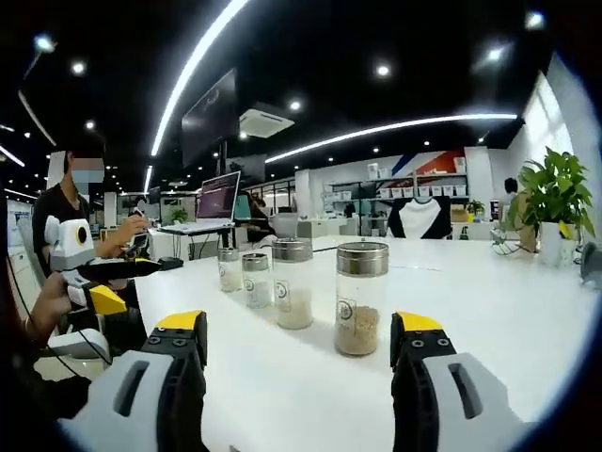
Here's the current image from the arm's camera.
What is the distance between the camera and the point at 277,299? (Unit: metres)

Approx. 0.251 metres.

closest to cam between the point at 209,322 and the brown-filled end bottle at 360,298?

The brown-filled end bottle at 360,298.

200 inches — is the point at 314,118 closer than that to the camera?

Yes.

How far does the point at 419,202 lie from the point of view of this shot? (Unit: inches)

Approx. 44.4 inches.

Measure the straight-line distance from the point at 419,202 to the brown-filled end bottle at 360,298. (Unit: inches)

Approx. 47.9 inches.

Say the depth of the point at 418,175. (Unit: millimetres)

Approx. 4302 millimetres.

